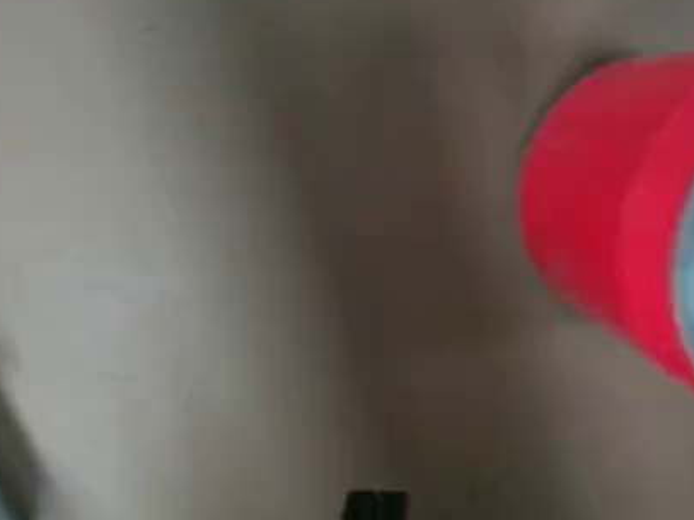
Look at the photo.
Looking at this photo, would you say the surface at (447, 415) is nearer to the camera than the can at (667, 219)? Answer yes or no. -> No.
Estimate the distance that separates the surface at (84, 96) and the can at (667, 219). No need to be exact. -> About 35 cm.
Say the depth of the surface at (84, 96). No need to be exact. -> About 43 cm.
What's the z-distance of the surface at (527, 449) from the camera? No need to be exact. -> About 50 cm.
